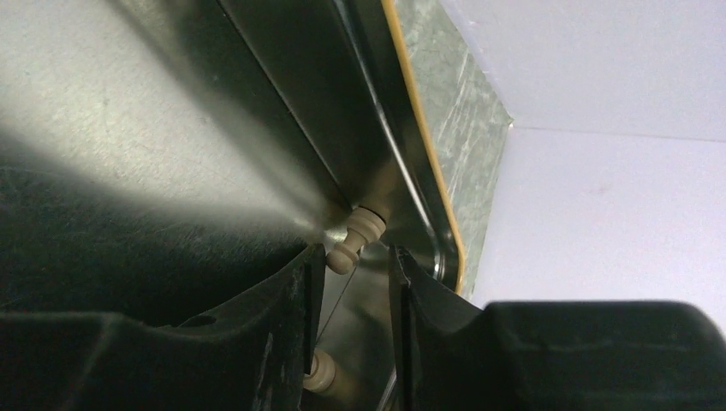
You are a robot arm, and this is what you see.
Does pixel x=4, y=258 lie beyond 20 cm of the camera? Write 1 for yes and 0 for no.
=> 0
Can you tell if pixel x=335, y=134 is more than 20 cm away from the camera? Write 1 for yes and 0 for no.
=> 0
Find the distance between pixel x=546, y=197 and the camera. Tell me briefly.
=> The range from the camera to pixel x=546, y=197 is 43 cm.
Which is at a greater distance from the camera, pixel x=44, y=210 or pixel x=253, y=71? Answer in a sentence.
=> Between pixel x=44, y=210 and pixel x=253, y=71, the more distant from the lens is pixel x=253, y=71.
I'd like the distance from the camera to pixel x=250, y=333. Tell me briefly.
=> Pixel x=250, y=333 appears at a camera distance of 6 cm.
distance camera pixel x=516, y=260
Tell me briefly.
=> The z-distance from the camera to pixel x=516, y=260 is 44 cm.
